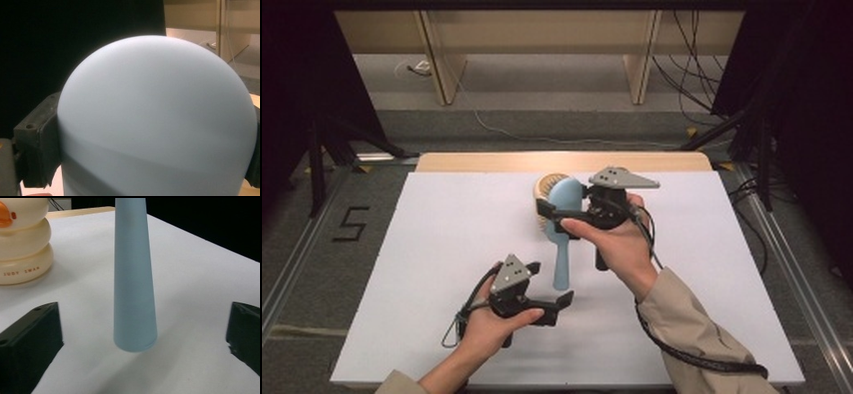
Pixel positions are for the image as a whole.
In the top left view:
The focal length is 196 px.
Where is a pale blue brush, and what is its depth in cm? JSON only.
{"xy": [156, 119], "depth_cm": 6.7}
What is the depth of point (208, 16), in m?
1.611
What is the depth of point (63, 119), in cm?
7.8
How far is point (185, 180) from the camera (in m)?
0.068
